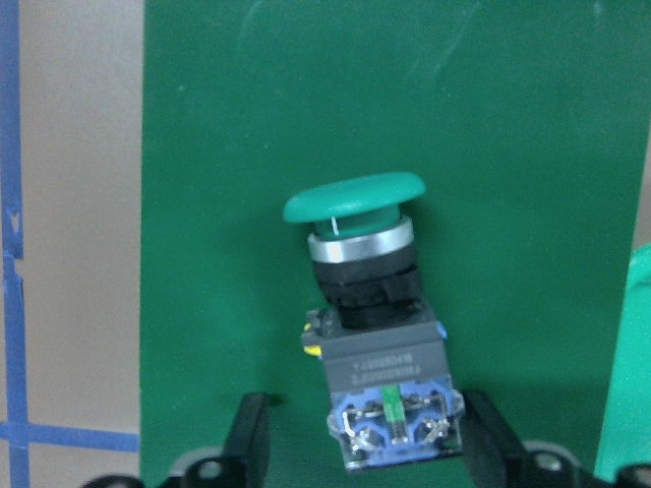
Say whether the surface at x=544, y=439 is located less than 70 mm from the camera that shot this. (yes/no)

No

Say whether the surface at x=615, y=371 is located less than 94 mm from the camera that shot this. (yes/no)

No

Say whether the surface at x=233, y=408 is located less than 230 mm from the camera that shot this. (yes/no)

Yes

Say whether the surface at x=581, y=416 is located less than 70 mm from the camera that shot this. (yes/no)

No

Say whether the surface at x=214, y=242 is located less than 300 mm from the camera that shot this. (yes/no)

Yes

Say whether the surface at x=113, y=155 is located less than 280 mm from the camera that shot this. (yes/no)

Yes

